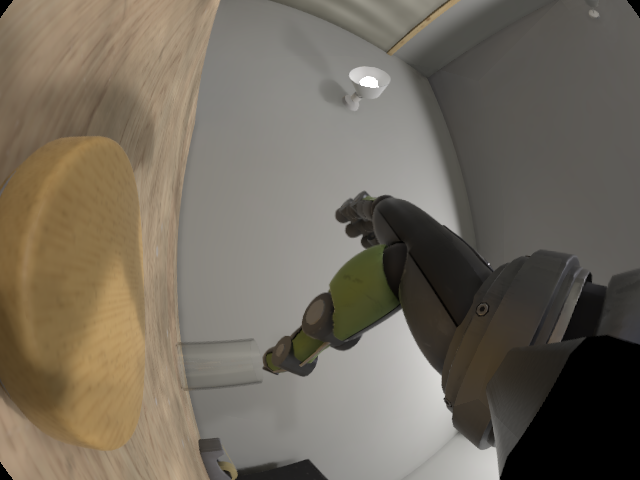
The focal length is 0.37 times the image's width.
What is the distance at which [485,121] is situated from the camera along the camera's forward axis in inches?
47.36

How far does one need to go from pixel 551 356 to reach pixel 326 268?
719 mm

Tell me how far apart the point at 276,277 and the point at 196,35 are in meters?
0.584

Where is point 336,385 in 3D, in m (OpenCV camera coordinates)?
(0.054, 0.473, 0.662)

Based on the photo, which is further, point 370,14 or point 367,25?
point 367,25

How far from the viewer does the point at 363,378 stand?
28.22 inches

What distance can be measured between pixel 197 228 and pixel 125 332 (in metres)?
0.557

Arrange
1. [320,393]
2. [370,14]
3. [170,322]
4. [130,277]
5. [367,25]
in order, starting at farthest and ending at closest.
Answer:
[367,25] > [370,14] > [320,393] > [170,322] > [130,277]

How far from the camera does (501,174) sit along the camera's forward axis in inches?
45.31

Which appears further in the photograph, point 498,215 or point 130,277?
point 498,215

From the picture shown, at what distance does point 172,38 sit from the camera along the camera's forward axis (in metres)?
0.116

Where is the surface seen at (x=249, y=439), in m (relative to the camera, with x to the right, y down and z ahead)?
(-0.206, 0.582, 0.489)

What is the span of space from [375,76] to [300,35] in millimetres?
509

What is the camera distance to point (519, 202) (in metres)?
1.052

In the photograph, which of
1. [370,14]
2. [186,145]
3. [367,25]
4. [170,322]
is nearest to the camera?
[170,322]

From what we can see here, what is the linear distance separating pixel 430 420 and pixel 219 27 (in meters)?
2.152

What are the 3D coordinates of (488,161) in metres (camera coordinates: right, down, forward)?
(1.126, -0.524, 1.226)

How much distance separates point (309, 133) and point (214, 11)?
1.890ft

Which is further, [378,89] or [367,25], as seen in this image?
[367,25]

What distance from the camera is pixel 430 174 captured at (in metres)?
1.163

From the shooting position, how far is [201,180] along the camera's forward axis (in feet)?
1.901

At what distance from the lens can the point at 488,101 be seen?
1.150 metres

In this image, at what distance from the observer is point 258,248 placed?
63.1 centimetres
